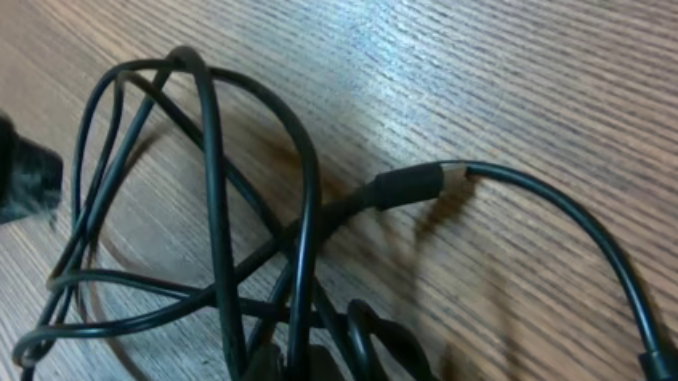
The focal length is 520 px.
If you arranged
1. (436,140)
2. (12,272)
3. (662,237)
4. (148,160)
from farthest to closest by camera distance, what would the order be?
(12,272) > (148,160) > (436,140) > (662,237)

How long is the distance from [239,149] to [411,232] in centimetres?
6.6

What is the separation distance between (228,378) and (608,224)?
113 millimetres

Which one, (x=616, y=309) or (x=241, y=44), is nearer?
(x=616, y=309)

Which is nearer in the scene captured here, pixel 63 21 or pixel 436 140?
pixel 436 140

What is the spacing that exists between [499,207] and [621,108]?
0.114 feet

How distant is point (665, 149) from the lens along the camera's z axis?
0.117 m

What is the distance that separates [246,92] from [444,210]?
79mm

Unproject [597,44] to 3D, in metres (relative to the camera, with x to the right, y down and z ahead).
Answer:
(0.061, -0.035, 0.127)

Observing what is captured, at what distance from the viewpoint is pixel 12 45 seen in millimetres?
253

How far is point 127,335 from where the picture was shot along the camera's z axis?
182 millimetres

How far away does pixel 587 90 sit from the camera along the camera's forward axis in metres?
0.126

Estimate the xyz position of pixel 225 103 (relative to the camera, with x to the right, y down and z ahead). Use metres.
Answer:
(-0.040, -0.030, 0.178)

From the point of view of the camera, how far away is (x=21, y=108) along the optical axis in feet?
0.783

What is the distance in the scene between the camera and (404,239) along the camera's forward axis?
140 millimetres

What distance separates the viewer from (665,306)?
11.3cm

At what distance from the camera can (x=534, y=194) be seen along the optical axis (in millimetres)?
127

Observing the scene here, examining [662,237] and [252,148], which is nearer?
[662,237]

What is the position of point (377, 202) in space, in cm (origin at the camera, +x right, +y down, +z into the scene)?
(1.0, 0.3, 14.0)

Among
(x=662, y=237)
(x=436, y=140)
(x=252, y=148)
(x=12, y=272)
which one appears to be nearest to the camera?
(x=662, y=237)

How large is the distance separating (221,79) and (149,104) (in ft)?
0.114

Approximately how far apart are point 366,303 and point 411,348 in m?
0.017

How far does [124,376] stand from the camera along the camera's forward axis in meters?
0.179
